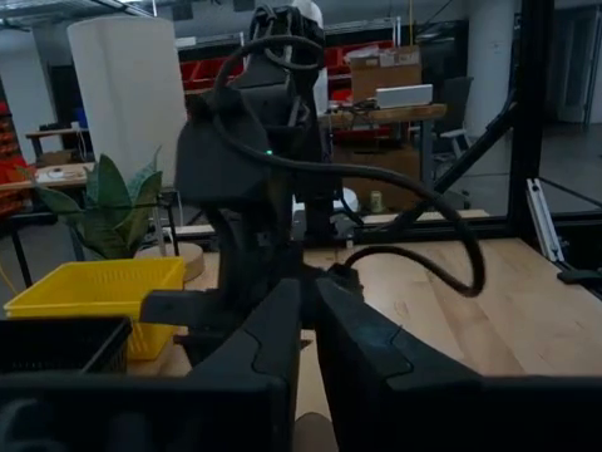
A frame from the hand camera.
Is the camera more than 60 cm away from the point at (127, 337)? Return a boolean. false
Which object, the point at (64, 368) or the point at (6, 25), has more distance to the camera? the point at (6, 25)
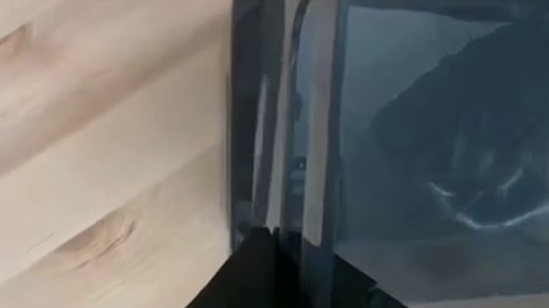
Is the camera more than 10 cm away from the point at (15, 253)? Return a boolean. true
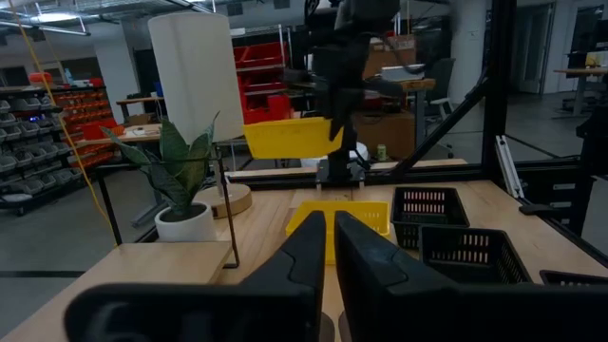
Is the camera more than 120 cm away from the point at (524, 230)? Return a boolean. false
